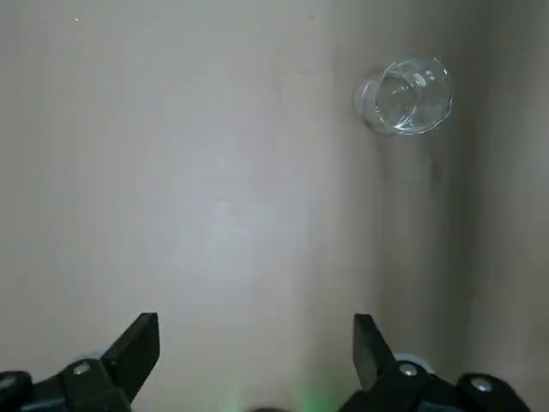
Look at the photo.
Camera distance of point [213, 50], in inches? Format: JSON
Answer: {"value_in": 20.0}
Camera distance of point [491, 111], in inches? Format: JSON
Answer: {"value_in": 20.1}
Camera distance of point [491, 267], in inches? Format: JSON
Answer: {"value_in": 22.7}
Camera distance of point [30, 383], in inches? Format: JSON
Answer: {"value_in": 3.8}
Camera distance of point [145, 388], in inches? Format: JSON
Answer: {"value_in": 26.7}
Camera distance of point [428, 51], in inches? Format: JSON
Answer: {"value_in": 19.5}
